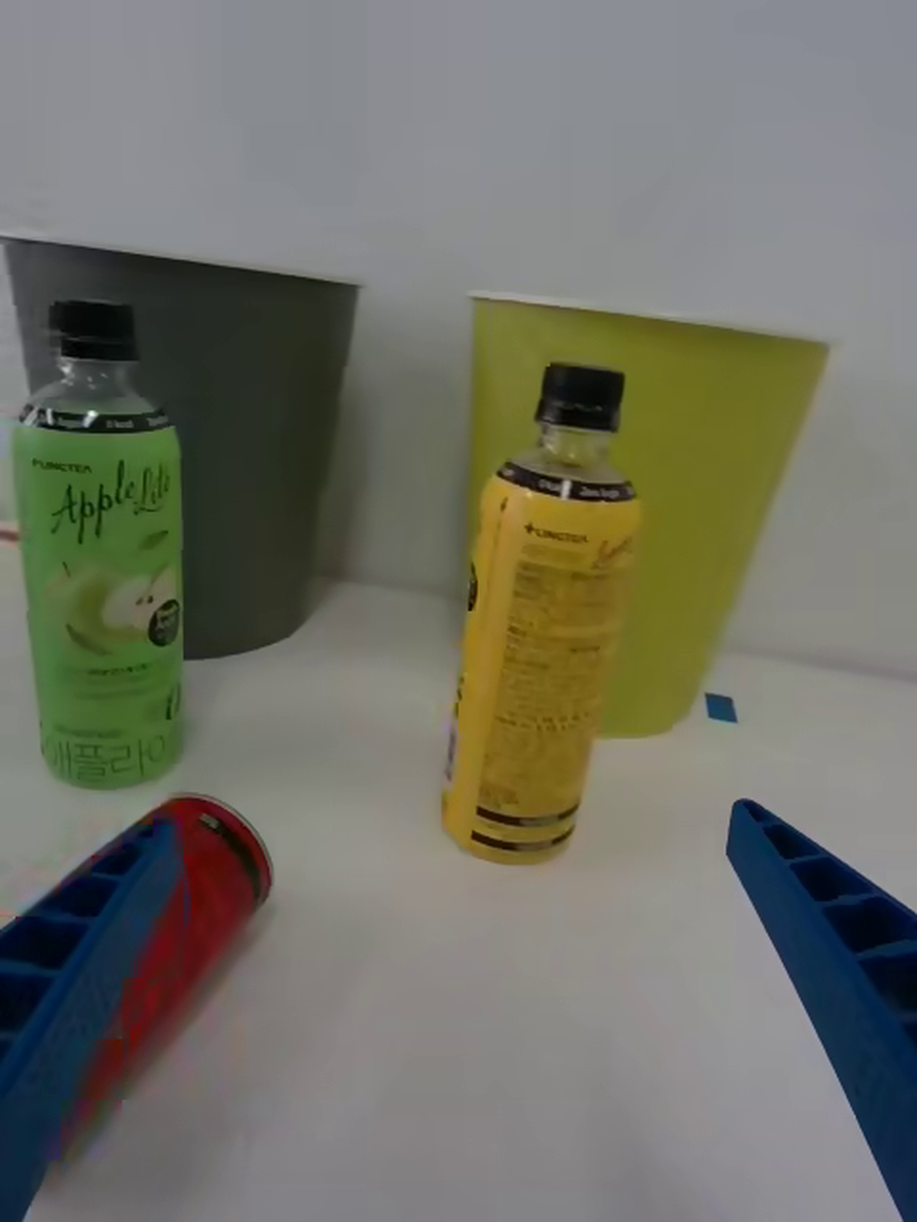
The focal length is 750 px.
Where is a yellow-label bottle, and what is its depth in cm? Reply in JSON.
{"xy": [553, 562], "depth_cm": 26.7}
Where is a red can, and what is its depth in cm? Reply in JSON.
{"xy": [228, 871], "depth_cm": 24.5}
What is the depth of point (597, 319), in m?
0.337
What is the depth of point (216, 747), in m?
0.379
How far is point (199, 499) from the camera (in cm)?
41.4
